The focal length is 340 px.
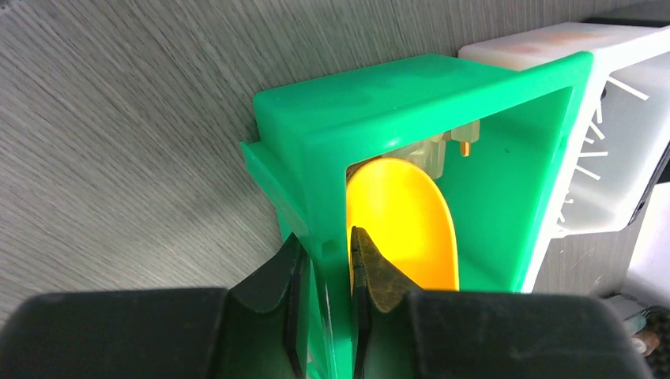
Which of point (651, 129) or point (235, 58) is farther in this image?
point (651, 129)

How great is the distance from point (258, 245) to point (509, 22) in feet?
0.643

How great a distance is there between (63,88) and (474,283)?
0.216m

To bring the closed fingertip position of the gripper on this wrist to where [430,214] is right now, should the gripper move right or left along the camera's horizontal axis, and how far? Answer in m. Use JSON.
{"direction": "right", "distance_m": 0.054}

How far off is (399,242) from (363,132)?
0.111 metres

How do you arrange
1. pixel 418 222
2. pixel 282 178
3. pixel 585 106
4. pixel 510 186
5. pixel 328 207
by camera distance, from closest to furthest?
pixel 328 207 → pixel 282 178 → pixel 585 106 → pixel 510 186 → pixel 418 222

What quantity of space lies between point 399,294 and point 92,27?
0.125 m

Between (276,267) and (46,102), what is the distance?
0.096 metres

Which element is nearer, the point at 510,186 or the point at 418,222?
the point at 510,186

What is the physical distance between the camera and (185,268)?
16.8 centimetres

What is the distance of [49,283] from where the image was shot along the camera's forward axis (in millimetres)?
139

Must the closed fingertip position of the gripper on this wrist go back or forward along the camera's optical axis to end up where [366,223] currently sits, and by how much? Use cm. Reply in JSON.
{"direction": "forward", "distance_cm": 2.2}

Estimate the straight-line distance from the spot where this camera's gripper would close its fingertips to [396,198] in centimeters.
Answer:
4.4

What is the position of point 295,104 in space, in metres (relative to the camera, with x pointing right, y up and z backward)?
(-0.014, 0.032, -0.123)

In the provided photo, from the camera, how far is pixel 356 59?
0.163 m

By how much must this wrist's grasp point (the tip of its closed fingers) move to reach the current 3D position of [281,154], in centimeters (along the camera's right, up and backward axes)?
(-1.6, 3.1, 2.9)

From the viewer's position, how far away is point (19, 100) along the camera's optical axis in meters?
0.109

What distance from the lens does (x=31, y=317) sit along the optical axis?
32 mm

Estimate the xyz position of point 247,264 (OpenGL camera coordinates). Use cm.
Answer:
(-4.8, -4.0, -18.7)

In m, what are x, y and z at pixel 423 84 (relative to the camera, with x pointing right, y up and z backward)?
(0.032, 0.039, -0.123)

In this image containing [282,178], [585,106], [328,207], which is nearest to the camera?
[328,207]

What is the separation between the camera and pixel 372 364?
0.061m

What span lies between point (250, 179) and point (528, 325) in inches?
5.73

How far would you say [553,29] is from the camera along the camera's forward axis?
0.682 feet

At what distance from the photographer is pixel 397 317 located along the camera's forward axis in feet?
0.134

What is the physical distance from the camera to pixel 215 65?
0.437 ft

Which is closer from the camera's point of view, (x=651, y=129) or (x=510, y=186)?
(x=510, y=186)
